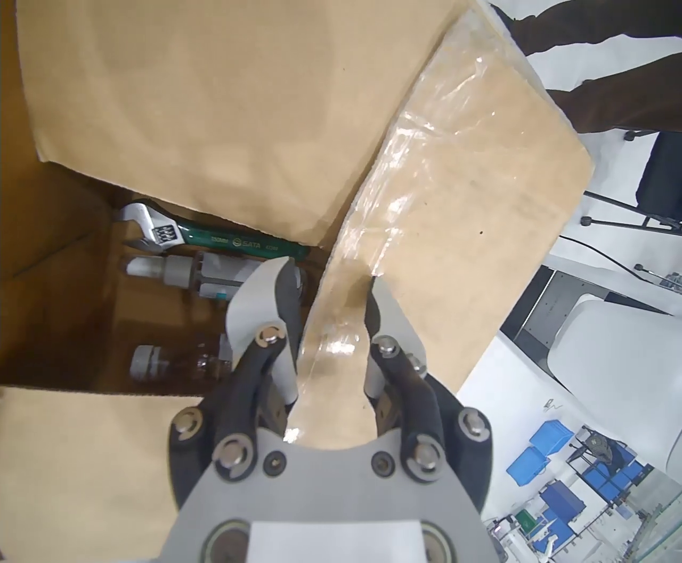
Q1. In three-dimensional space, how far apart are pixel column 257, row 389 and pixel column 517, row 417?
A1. 133.3 inches.

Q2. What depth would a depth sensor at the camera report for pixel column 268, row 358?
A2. 3.3 inches.

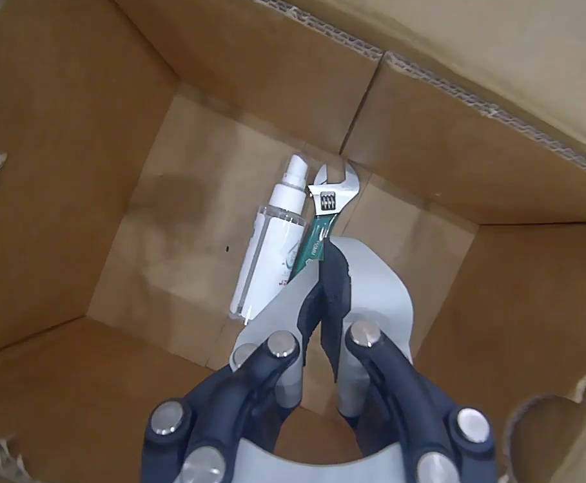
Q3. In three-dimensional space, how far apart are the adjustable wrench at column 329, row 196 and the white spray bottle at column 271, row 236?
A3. 2.3 inches.

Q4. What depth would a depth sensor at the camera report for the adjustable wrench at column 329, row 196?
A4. 10.2 inches.

